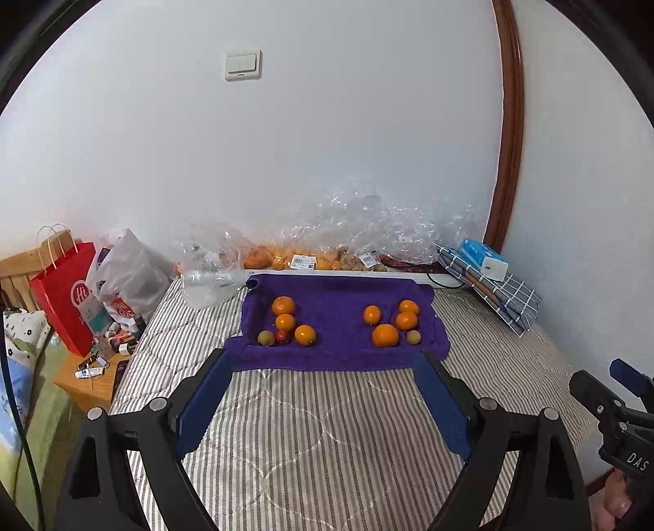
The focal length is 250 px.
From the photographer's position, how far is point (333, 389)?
33.5 cm

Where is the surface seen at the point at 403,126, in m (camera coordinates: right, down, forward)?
(0.212, -0.413, 0.543)

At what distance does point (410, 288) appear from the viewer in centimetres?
51.8

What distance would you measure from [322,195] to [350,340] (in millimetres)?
384

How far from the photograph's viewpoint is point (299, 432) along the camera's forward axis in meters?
0.27

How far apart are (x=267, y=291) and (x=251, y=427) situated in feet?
0.89

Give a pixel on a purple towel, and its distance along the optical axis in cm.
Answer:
[335,323], 45.1 cm

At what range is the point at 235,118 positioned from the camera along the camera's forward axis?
0.48 metres

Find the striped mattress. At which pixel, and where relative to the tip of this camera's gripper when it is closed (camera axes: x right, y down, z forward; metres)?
(311,429), offset (-0.015, 0.150, 0.148)

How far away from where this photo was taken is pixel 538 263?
1.749 ft

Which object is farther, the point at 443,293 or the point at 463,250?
the point at 463,250

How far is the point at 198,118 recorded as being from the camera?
464mm

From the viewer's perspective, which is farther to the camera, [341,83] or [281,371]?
[341,83]

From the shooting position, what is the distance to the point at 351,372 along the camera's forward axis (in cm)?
36.4

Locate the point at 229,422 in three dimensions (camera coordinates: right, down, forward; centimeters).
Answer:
(-12.1, 18.0, 27.2)

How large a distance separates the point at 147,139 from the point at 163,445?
72.0 centimetres

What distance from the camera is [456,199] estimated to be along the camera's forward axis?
0.67 meters

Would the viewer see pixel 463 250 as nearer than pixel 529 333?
No

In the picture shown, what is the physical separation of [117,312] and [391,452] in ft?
2.46
